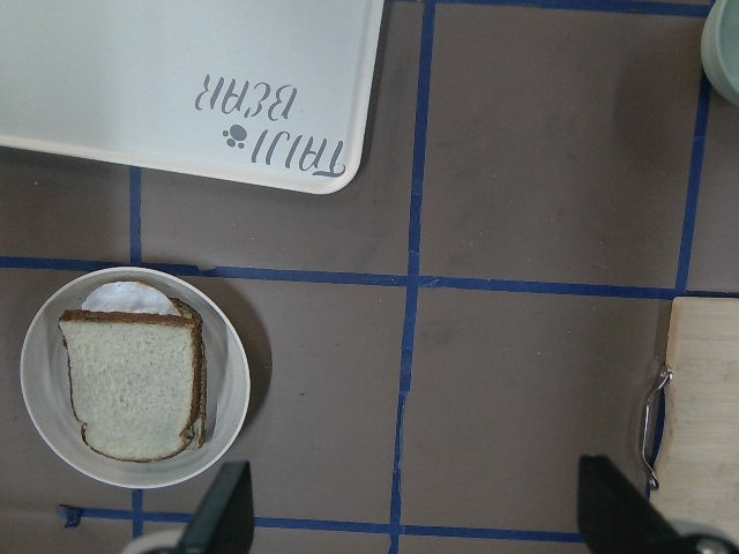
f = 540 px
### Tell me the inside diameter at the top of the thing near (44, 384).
190 mm

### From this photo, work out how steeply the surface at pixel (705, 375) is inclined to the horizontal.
1°

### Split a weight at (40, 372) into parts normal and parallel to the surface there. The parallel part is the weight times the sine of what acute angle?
50°

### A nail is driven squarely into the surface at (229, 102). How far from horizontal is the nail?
89°

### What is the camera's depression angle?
82°

